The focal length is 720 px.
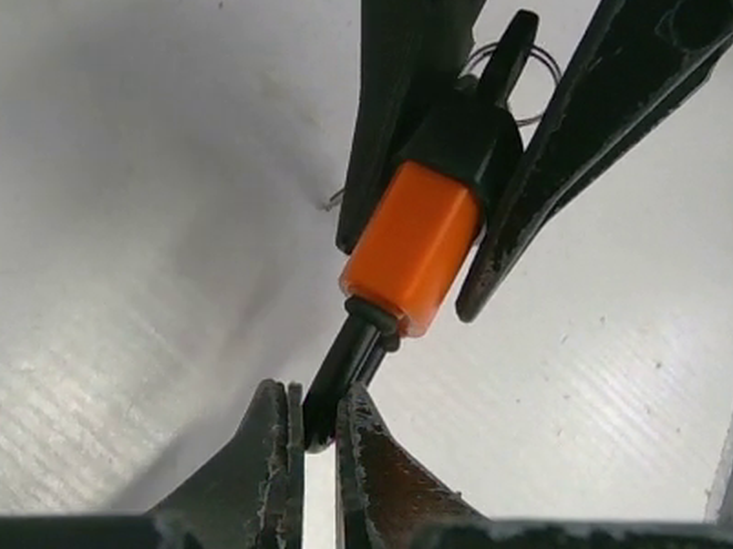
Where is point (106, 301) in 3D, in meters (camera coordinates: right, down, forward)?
(-0.060, 0.006, 0.161)

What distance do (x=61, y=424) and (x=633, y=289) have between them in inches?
7.98

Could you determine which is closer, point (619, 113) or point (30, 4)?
point (619, 113)

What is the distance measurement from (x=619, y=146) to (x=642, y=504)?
146 millimetres

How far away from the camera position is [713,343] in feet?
0.92

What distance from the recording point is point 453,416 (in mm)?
203

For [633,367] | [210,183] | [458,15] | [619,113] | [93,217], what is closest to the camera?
[619,113]

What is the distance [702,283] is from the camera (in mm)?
291

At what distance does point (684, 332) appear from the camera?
27.4 cm

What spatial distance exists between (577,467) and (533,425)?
0.067 ft

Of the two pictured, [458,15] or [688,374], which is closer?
[458,15]

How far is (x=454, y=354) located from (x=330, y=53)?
0.10 m

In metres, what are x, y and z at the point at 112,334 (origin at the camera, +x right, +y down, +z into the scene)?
(-0.058, 0.014, 0.159)

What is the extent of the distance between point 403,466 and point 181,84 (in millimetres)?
134

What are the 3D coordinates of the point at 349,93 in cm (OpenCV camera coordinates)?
(-0.6, -5.5, 22.3)

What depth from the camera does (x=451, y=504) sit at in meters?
0.09

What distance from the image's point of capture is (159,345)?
0.538 feet

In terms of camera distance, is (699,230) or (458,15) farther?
(699,230)

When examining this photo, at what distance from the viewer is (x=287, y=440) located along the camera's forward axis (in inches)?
4.74

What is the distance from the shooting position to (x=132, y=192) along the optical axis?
17.3cm

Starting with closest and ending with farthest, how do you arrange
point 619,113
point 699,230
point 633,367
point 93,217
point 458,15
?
1. point 619,113
2. point 458,15
3. point 93,217
4. point 633,367
5. point 699,230

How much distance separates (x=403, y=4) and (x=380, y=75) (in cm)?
1.5

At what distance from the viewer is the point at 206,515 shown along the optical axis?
7.7cm
